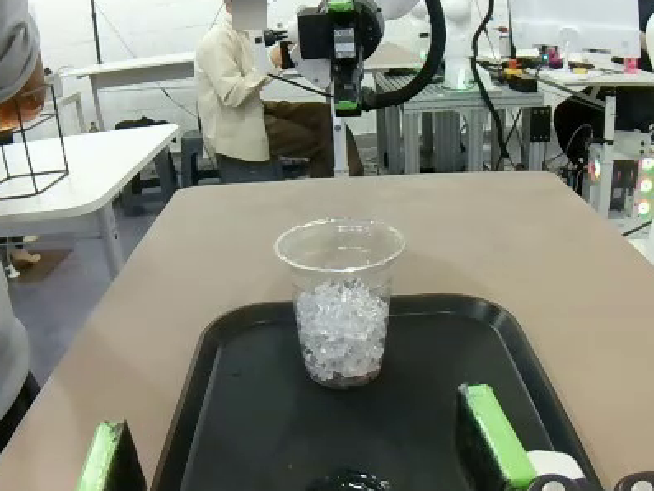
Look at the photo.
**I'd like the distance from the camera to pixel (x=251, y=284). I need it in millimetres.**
Approximately 601 mm.

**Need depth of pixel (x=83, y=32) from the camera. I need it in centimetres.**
Pixel (x=83, y=32) sits about 357.9 cm away.

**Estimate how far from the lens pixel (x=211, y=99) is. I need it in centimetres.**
Roughly 236.0 cm.

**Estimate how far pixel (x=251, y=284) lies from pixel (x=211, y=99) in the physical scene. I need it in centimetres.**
I get 191.0 cm.

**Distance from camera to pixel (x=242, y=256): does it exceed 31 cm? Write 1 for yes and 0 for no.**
1

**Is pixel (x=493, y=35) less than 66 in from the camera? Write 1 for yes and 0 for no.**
0

